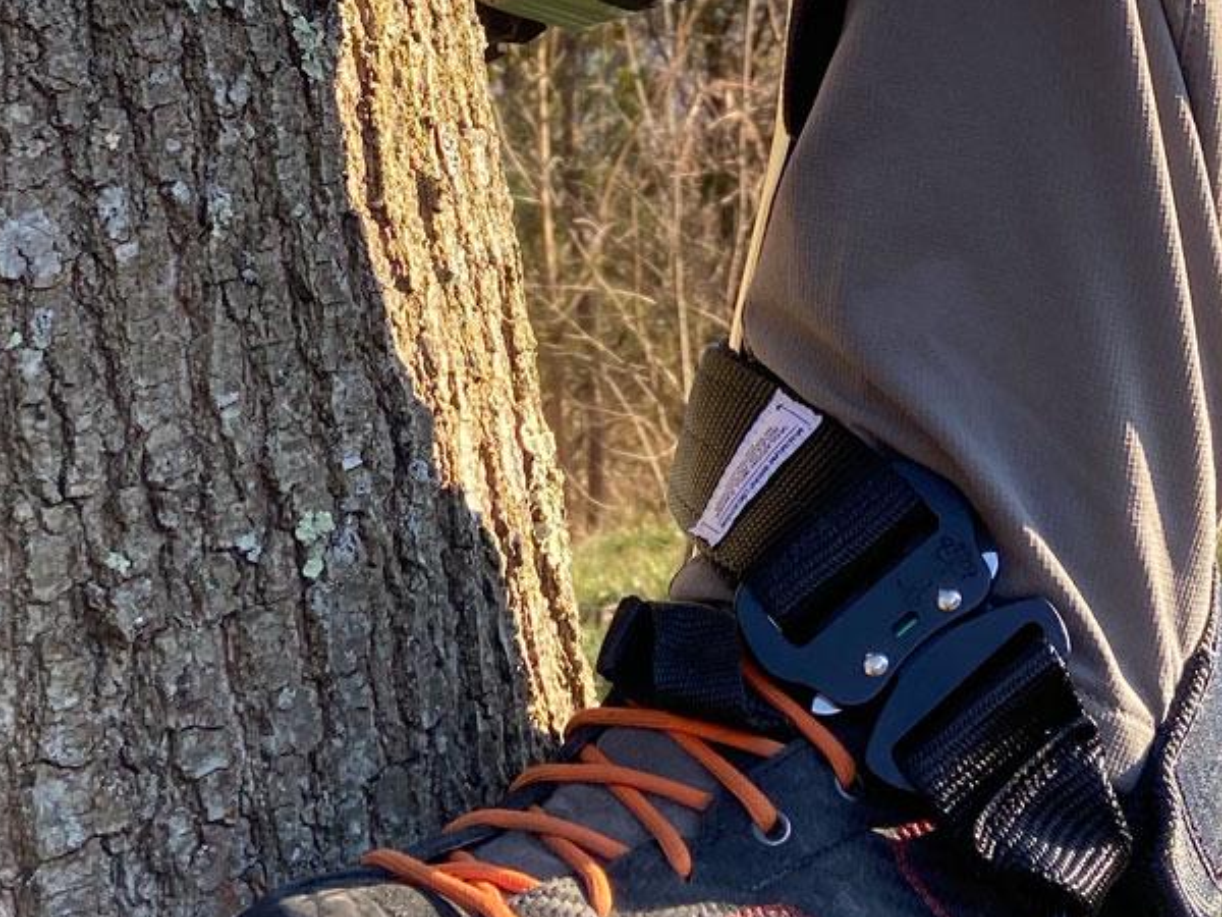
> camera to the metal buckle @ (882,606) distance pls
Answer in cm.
93.7 cm
